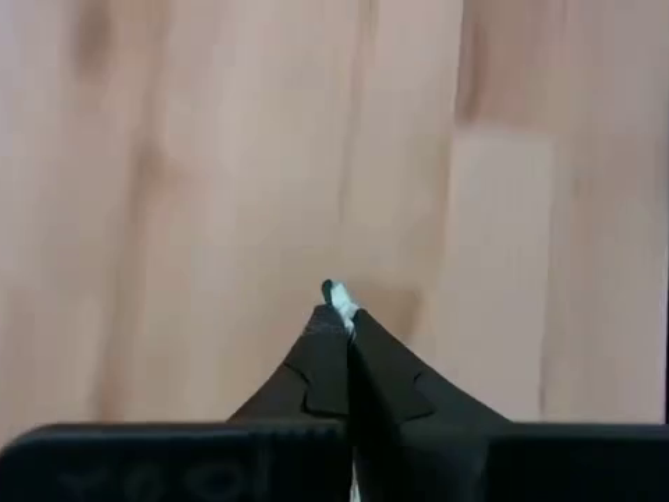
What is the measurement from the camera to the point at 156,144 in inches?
7.31

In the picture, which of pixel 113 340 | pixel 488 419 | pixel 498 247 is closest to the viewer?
pixel 488 419

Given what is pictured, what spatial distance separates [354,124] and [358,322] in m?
0.12

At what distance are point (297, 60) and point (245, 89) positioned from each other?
0.03 m

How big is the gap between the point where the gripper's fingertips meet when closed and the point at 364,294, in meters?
0.08

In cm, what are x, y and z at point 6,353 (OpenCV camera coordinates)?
(-13.0, 4.0, 16.8)

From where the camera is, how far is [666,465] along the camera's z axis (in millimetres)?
37

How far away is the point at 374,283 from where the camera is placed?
0.618ft

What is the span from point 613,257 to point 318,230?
0.13 metres

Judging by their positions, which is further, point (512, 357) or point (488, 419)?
point (512, 357)

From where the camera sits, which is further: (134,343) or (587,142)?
(587,142)

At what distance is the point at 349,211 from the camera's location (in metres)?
0.19

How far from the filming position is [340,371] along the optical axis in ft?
0.24

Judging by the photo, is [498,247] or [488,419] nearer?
[488,419]

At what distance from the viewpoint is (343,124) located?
0.642 feet

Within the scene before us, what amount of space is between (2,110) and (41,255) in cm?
6.5

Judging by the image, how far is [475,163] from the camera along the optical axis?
200 millimetres

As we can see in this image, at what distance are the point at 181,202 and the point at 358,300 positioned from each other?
84 millimetres

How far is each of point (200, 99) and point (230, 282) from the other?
0.261ft

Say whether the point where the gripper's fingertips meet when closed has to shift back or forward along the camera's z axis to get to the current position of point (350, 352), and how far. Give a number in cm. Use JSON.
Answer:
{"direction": "back", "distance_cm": 2.5}

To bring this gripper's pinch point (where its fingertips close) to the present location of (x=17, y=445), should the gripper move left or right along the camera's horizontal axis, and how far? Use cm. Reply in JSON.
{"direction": "left", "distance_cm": 2.7}

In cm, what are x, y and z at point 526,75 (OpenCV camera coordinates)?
(8.6, -7.9, 20.8)

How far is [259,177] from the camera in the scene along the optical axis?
0.19 m

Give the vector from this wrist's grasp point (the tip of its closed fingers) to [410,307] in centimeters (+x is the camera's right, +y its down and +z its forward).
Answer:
(2.8, 0.3, 7.9)

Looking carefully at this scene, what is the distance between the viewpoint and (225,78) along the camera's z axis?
7.57 inches

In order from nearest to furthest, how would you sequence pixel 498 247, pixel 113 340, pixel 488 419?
1. pixel 488 419
2. pixel 113 340
3. pixel 498 247

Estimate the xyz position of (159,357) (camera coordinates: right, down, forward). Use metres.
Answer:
(-0.070, 0.042, 0.175)
